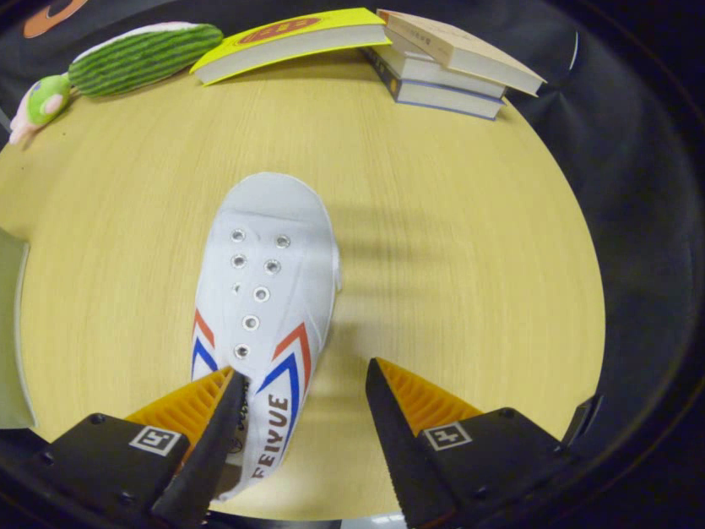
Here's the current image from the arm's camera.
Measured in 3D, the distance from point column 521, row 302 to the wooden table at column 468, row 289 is 6.3 centimetres.
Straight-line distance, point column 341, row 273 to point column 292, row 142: 15.5 centimetres.
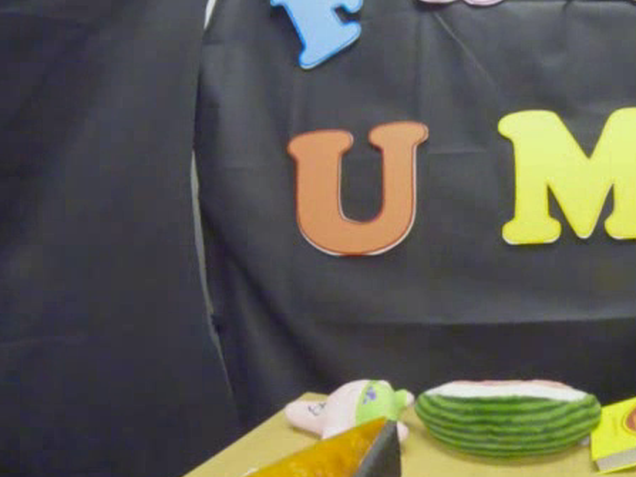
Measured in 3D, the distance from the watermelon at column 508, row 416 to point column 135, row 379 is 84.9 centimetres.
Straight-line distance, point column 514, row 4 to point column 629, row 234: 60.6 centimetres.
